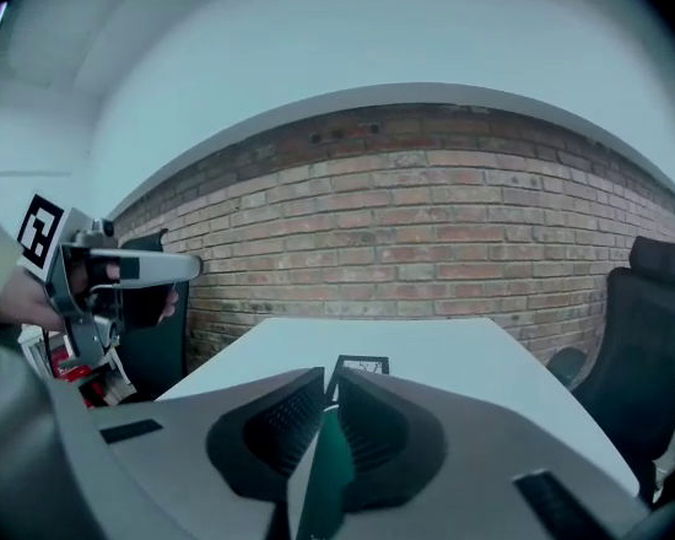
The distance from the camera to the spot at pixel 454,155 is 46.9 cm.
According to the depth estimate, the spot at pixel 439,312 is 55.3 cm from the camera.
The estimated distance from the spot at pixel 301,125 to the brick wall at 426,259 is 59.9 cm.
